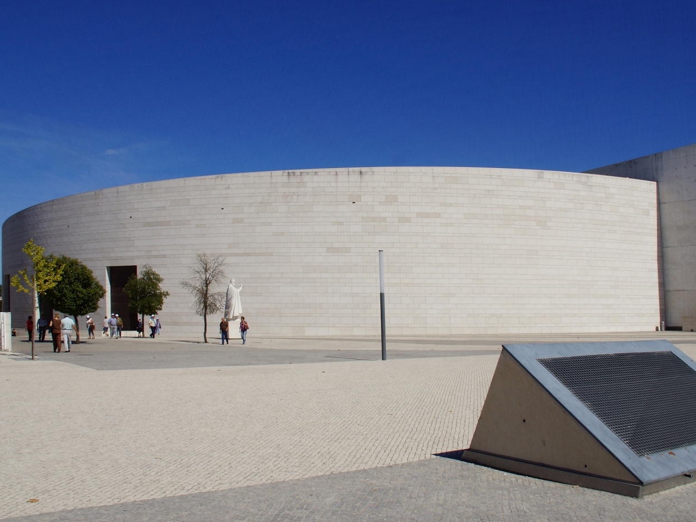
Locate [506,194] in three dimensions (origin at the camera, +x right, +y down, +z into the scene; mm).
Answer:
(10265, -4273, 37757)

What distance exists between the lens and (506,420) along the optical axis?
5501 millimetres

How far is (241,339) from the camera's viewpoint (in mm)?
32044

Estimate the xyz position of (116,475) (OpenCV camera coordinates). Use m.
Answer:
(-2.14, 1.99, 5.65)

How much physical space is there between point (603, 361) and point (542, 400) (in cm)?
125

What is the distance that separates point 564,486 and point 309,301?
1261 inches

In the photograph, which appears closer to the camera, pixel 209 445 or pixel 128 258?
pixel 209 445

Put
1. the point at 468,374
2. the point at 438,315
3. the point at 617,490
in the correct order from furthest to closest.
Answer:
the point at 438,315, the point at 468,374, the point at 617,490

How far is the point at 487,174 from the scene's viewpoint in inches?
1484

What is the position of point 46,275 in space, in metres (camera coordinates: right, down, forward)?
(-11.16, 0.54, 22.77)

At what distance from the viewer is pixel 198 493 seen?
16.5 feet

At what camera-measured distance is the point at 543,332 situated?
3708cm

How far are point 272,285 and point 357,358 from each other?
18.7 m

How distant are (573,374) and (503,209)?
33387mm

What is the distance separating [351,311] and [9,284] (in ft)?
103

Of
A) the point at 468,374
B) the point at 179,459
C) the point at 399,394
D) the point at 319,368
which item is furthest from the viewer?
the point at 319,368

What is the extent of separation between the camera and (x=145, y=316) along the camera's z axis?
132 ft

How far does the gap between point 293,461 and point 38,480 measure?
229 centimetres

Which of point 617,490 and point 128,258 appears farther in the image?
point 128,258

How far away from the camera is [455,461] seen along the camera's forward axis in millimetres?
5826

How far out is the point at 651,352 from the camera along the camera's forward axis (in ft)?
20.7

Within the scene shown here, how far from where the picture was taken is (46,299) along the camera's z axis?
31.9 metres

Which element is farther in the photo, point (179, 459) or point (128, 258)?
point (128, 258)
